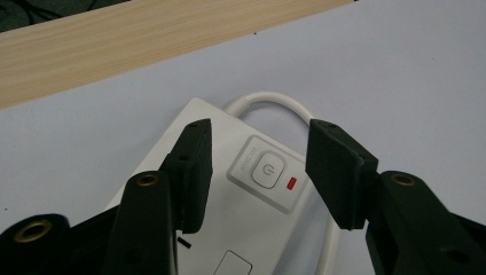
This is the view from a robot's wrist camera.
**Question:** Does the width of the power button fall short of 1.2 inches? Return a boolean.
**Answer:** true

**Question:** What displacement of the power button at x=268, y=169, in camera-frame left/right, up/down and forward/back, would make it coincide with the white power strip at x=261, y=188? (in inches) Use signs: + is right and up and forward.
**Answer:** (-0.2, -0.4, -0.2)

